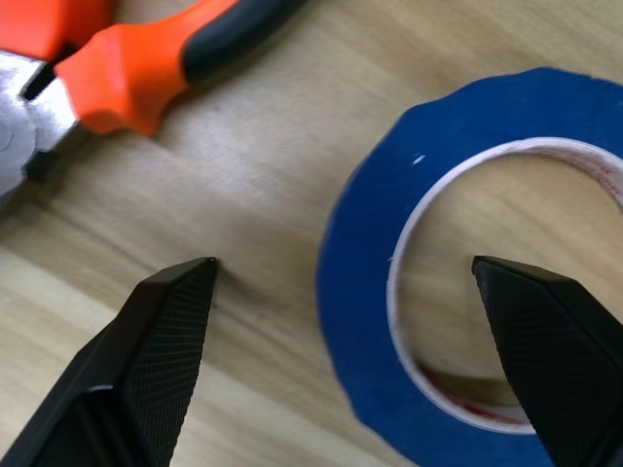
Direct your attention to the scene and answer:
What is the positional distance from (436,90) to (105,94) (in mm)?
77

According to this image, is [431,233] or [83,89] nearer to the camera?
[83,89]

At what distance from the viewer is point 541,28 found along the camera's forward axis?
9.8cm

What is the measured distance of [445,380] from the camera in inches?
4.05

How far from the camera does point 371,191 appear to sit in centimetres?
9.4

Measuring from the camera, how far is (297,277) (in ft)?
0.334

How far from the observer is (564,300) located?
69 mm

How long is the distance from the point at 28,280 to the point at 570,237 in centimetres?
14.6

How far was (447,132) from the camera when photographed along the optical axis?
9.4cm

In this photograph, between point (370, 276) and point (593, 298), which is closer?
point (593, 298)

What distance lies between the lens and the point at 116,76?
3.08 inches

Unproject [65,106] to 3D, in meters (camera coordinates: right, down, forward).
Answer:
(-0.051, -0.027, 0.080)

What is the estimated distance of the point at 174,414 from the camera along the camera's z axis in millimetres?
72

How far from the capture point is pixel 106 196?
9.7 cm

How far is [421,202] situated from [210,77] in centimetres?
6.0

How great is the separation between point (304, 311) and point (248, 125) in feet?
0.166

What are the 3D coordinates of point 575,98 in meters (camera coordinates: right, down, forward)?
(0.066, -0.033, 0.094)

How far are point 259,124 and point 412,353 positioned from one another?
73mm

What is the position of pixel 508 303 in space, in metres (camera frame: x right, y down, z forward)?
(0.044, 0.015, 0.083)

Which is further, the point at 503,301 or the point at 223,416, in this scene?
the point at 223,416

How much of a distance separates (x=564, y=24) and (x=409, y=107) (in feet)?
0.152
